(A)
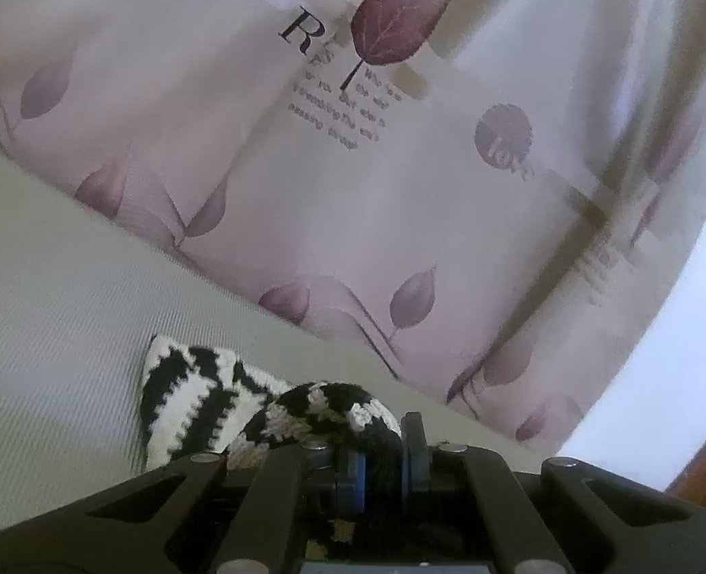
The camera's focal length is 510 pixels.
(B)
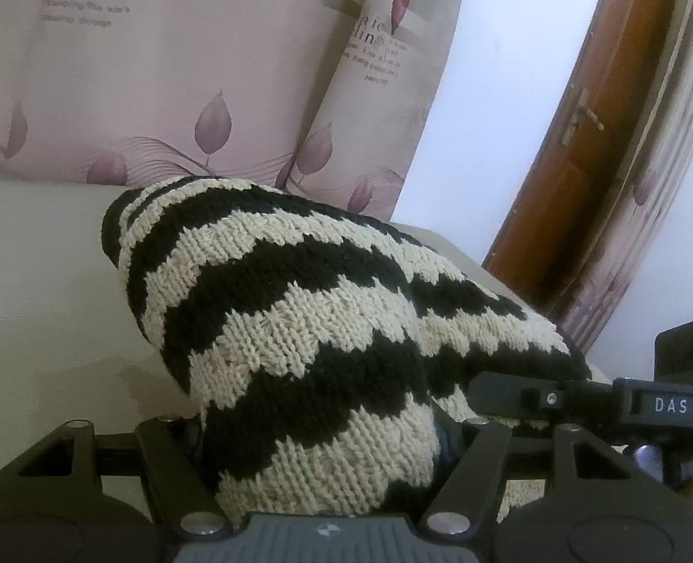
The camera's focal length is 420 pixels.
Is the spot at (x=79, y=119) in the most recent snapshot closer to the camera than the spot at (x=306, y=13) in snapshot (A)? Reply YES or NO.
YES.

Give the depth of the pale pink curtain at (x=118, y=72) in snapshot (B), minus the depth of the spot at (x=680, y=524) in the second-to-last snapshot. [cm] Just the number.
35.2

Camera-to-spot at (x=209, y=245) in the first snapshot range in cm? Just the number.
55.8

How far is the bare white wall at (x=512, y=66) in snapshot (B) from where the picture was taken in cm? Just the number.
76.8

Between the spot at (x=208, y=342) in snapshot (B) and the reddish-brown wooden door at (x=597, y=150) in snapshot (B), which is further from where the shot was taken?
reddish-brown wooden door at (x=597, y=150) in snapshot (B)

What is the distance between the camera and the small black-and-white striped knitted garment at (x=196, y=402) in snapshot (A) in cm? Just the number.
33.9

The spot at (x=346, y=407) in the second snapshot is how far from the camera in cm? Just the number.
8.4

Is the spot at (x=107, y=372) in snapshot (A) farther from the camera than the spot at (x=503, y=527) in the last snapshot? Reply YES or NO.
YES.

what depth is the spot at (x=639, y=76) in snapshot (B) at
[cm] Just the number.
103.8

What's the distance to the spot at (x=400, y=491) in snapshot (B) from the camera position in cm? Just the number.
8.0

